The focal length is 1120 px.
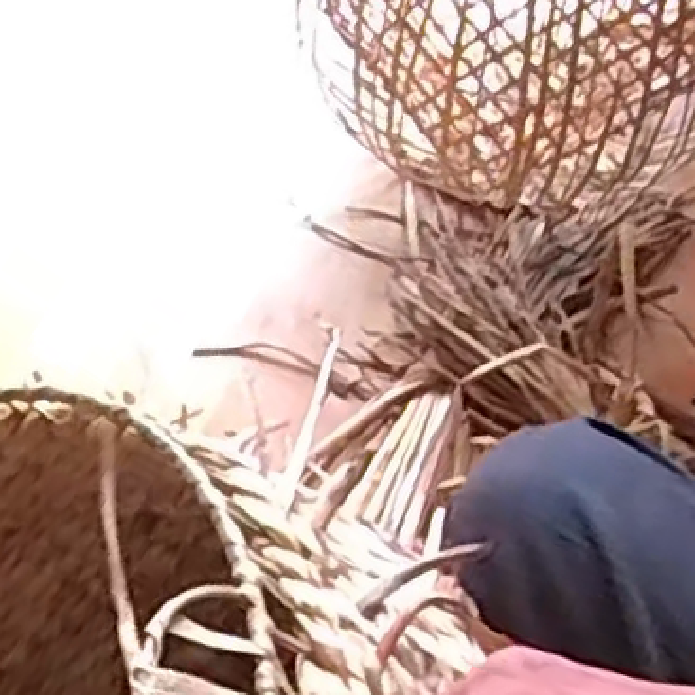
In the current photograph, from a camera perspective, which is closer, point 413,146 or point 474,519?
point 474,519

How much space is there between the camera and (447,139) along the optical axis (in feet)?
3.92

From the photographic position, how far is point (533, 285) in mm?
1091

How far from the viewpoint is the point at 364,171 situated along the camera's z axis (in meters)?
1.26

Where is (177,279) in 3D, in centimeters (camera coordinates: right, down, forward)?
(-17.7, -7.2, 117.9)

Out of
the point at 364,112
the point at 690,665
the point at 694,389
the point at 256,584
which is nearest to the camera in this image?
the point at 256,584

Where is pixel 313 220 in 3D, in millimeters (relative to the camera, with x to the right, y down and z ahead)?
(-39, -146, 1284)

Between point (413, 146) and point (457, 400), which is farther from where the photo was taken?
point (413, 146)

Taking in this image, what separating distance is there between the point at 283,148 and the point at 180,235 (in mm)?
154

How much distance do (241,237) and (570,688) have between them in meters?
0.95

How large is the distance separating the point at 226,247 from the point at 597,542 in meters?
0.79

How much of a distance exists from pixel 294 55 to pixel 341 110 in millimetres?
78

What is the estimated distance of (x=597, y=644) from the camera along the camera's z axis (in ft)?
1.60

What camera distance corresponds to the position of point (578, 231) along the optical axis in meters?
1.20

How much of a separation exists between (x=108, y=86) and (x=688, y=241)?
2.156 ft

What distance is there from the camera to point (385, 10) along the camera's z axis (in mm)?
1101

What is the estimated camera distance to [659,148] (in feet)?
4.28

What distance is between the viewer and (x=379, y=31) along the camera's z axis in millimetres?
1125

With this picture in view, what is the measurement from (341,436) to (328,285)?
21.4 centimetres

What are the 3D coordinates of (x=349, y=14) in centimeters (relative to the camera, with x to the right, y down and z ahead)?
(0.2, -34.3, 113.8)

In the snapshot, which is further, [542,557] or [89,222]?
[89,222]

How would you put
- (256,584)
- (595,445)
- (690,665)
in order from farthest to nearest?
(595,445)
(690,665)
(256,584)

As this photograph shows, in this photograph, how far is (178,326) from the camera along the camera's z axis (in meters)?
1.16
